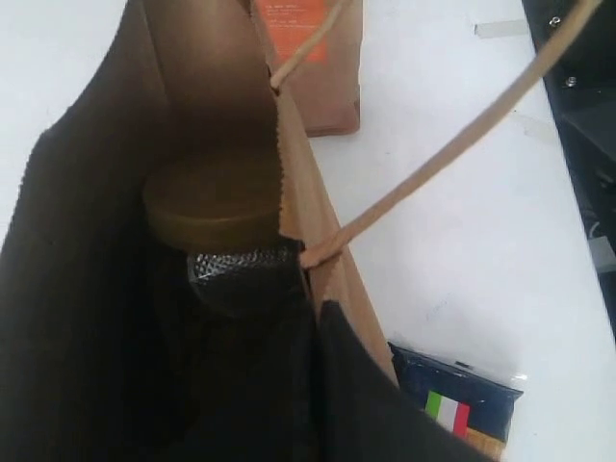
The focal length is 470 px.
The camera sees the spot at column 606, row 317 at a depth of 0.366 m.
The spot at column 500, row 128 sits 0.448 m from the camera.
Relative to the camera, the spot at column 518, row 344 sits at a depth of 0.367 m.
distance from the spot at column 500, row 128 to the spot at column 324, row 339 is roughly 0.408 m
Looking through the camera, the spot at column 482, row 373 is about 0.362 m away.
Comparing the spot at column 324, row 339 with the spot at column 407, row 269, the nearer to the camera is the spot at column 324, row 339.
